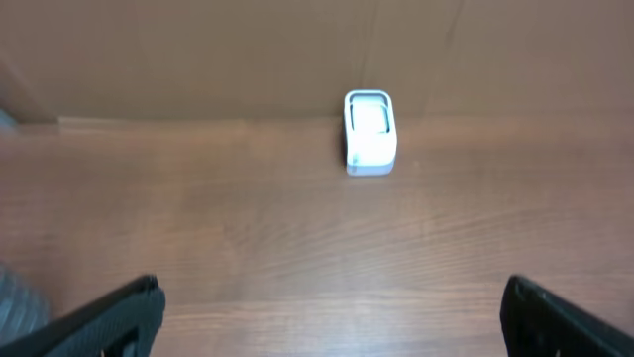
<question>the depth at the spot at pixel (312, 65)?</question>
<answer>~60.5 cm</answer>
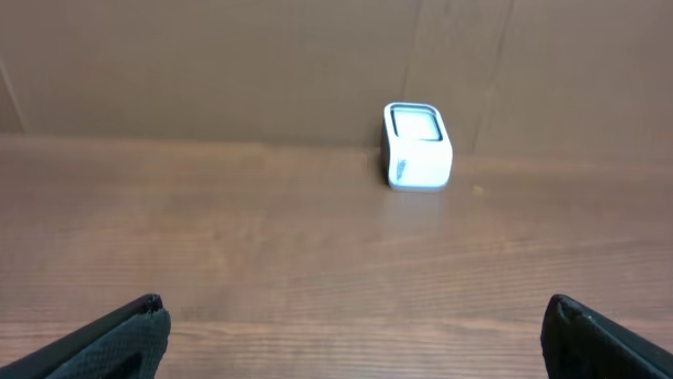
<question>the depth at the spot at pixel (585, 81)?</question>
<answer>~60.4 cm</answer>
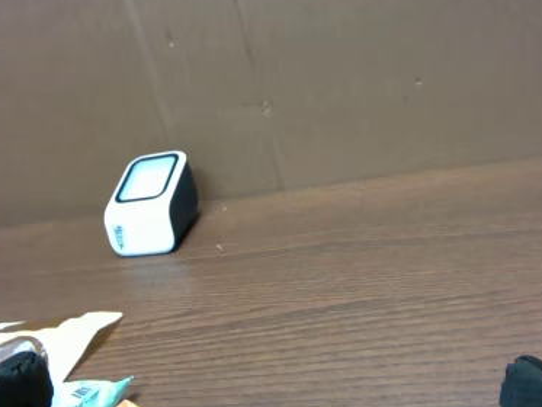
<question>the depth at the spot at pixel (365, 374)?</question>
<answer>~33.0 cm</answer>
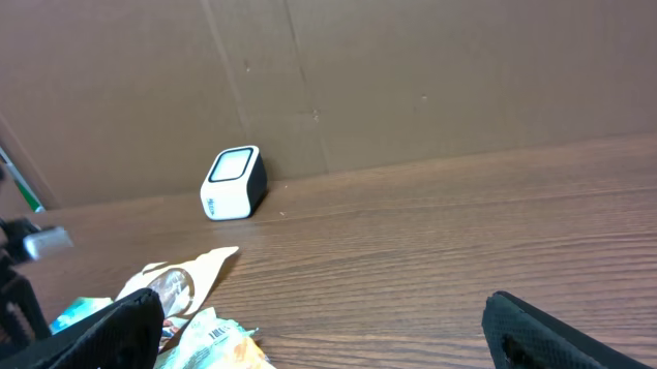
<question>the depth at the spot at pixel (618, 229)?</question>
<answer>~35.0 cm</answer>
